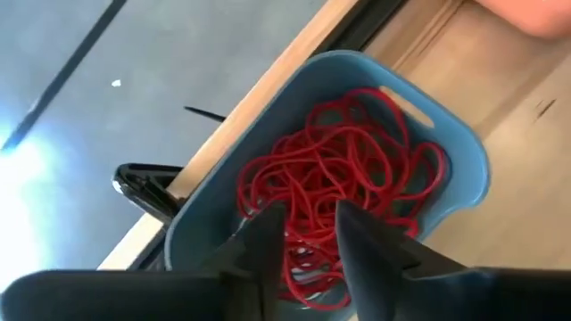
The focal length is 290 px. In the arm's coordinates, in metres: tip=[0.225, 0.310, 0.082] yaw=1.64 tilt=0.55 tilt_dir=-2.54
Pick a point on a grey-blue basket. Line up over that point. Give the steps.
Grey-blue basket: at (340, 70)
Spot straight below the gripper: (342, 206)
Offset right in the picture ≈ 0.007 m
Offset up in the picture ≈ 0.070 m
Picture right, in the arm's axes = (cos(yaw), sin(yaw)) = (cos(1.64), sin(1.64)) = (-0.069, 0.998)
Picture up, in the arm's axes = (-sin(yaw), cos(yaw)) = (-0.998, -0.069)
Move = offset right × picture right + offset up × picture up = 0.007 × (-0.069, 0.998) + 0.070 × (-0.998, -0.069) = (-0.070, 0.002) m
Goal = tip + move = (0.225, 0.310) + (-0.070, 0.002) = (0.155, 0.312) m
Length of the move = √((-0.070)² + 0.002²) = 0.070 m
Lined up to begin with (within 0.02 m)? 0.070 ≥ 0.02, so no
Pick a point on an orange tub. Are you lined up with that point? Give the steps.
Orange tub: at (540, 17)
Spot straight below the gripper: (342, 206)
Offset right in the picture ≈ 0.110 m
Offset up in the picture ≈ 0.101 m
Picture right, in the arm's axes = (cos(yaw), sin(yaw)) = (cos(1.64), sin(1.64)) = (-0.069, 0.998)
Picture up, in the arm's axes = (-sin(yaw), cos(yaw)) = (-0.998, -0.069)
Move = offset right × picture right + offset up × picture up = 0.110 × (-0.069, 0.998) + 0.101 × (-0.998, -0.069) = (-0.108, 0.103) m
Goal = tip + move = (0.225, 0.310) + (-0.108, 0.103) = (0.117, 0.413) m
Length of the move = √((-0.108)² + 0.103²) = 0.149 m
Lined up (within 0.02 m)? 0.149 ≥ 0.02, so no
